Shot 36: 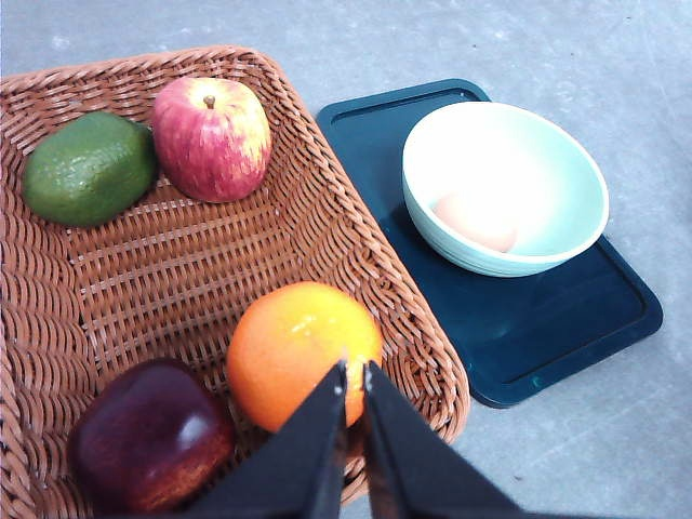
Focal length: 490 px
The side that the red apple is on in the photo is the left.
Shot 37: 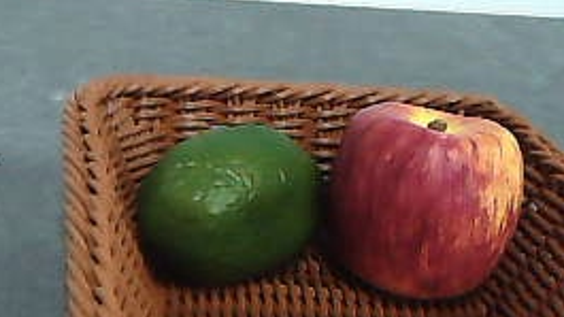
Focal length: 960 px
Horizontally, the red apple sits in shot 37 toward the right.
